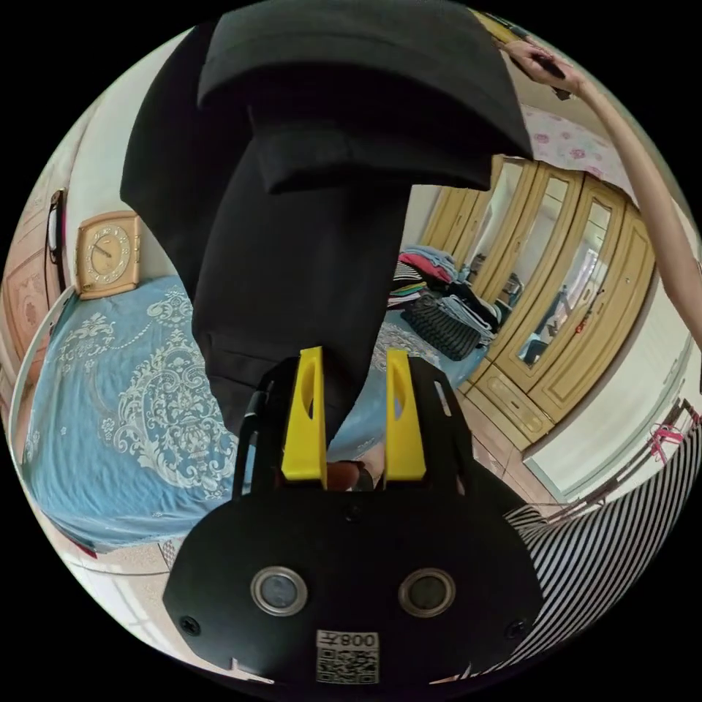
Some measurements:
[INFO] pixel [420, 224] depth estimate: 145 centimetres.
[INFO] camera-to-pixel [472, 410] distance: 144 centimetres.
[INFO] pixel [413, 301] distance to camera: 111 centimetres.
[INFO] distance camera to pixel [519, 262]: 105 centimetres.
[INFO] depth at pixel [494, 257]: 112 centimetres.
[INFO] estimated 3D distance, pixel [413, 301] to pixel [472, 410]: 101 centimetres.
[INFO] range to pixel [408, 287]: 102 centimetres.
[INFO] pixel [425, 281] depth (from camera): 117 centimetres.
